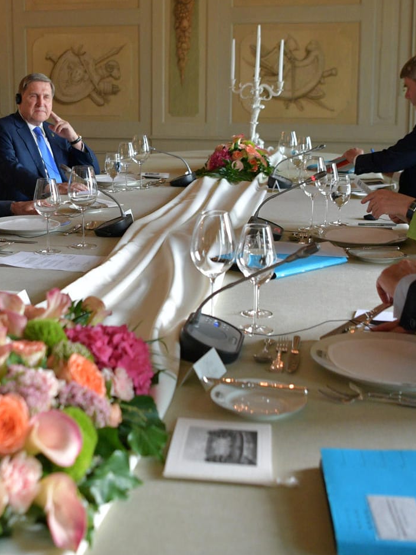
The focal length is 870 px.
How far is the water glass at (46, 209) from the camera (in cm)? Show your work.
Edge pixels: (46, 178), (46, 254)
Real size ≈ 26.4 cm
Size in pixels = 254 - 178 = 76 px
Distance = focal length · real size / size in pixels = 870 · 26.4 / 76 = 302.2 cm
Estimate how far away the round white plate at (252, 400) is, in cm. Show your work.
Edge pixels: (209, 392), (306, 405)
Real size ≈ 16.2 cm
Size in pixels = √((306 - 209)² + (405 - 392)²) = 98 px
Distance = focal length · real size / size in pixels = 870 · 16.2 / 98 = 143.8 cm
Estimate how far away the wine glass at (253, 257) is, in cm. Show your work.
Edge pixels: (255, 222), (255, 334)
Real size ≈ 23.7 cm
Size in pixels = 334 - 222 = 112 px
Distance = focal length · real size / size in pixels = 870 · 23.7 / 112 = 184.1 cm
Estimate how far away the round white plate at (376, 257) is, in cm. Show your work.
Edge pixels: (348, 255), (407, 255)
Real size ≈ 17.9 cm
Size in pixels = 407 - 348 = 59 px
Distance = focal length · real size / size in pixels = 870 · 17.9 / 59 = 263.9 cm
